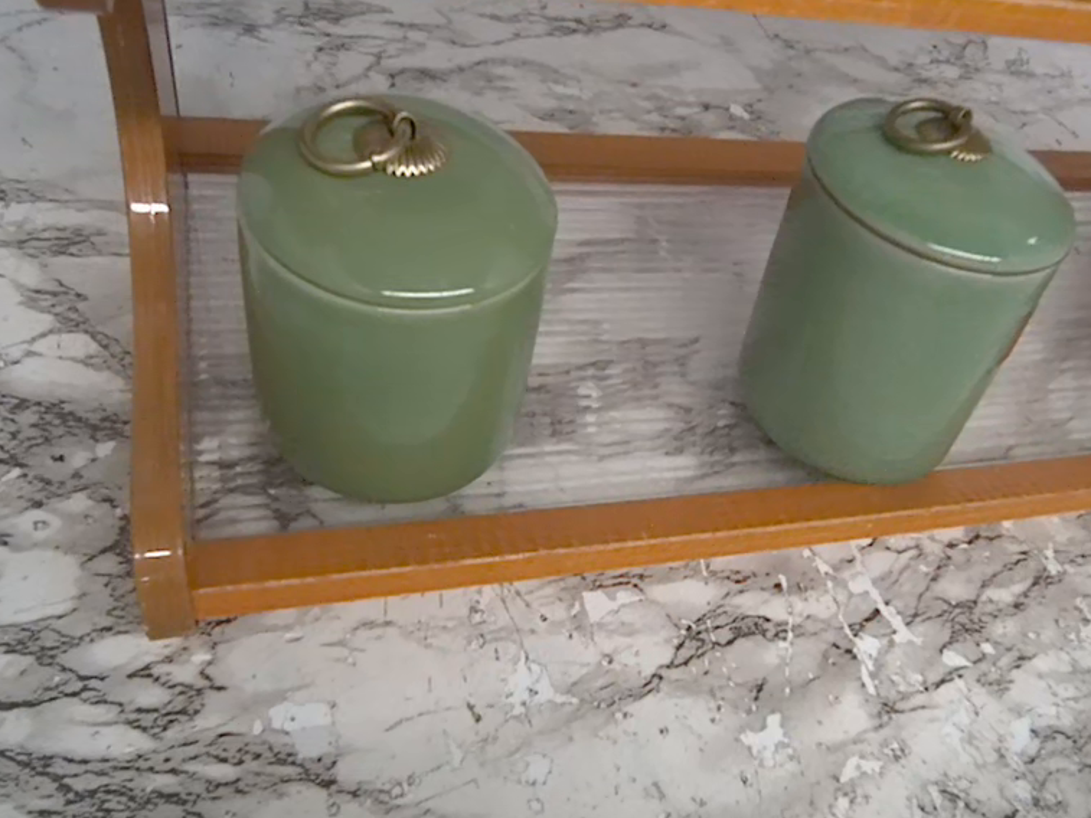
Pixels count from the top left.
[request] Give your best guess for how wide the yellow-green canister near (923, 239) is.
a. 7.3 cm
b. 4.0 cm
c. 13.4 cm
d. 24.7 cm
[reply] a. 7.3 cm
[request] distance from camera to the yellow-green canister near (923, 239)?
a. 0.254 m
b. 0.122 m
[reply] a. 0.254 m
